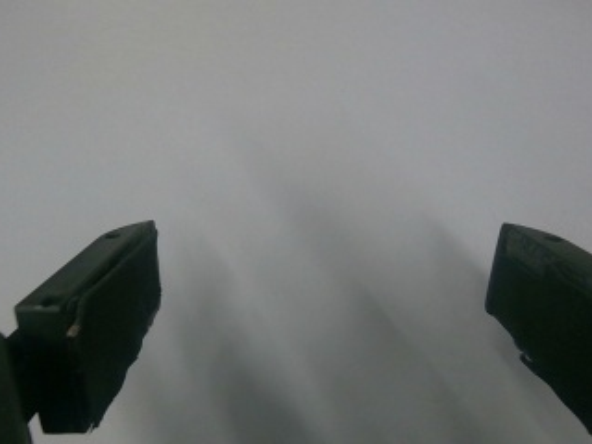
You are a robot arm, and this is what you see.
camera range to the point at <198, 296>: 13.0 cm.
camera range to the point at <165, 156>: 15.5 cm.
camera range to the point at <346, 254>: 14.0 cm.
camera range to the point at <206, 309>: 12.9 cm.
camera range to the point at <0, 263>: 13.3 cm.
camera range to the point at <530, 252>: 8.2 cm.
